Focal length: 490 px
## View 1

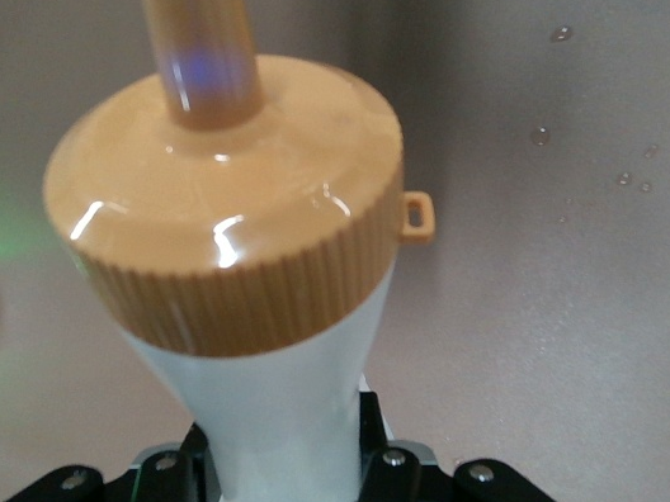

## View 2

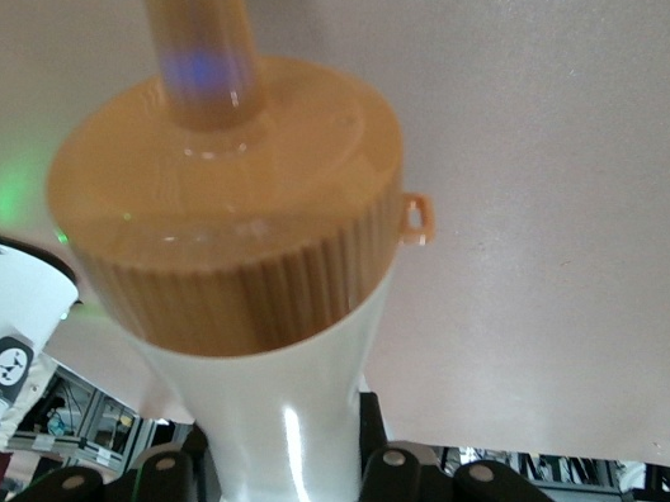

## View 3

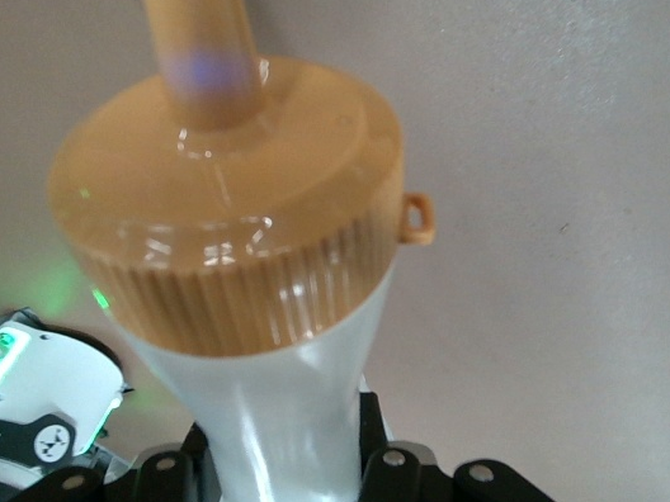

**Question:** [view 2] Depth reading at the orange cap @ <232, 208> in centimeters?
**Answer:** 13.4 centimetres

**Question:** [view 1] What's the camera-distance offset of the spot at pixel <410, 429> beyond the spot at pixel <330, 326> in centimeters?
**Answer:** 29.2 centimetres

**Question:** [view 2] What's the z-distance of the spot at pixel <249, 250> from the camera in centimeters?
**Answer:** 11.9 centimetres

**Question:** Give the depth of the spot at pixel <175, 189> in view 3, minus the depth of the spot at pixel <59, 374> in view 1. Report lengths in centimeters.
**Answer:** -29.0 centimetres

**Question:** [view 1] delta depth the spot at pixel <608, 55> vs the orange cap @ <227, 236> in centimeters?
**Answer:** 23.6 centimetres

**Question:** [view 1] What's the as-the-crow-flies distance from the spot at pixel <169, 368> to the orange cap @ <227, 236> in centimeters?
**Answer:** 2.5 centimetres

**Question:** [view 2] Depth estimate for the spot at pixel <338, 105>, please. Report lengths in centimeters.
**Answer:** 19.6 centimetres

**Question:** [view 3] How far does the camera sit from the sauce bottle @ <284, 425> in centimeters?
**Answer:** 11.0 centimetres

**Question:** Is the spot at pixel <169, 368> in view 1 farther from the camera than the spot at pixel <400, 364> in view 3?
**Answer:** no

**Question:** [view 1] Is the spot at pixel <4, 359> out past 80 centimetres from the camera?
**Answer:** no

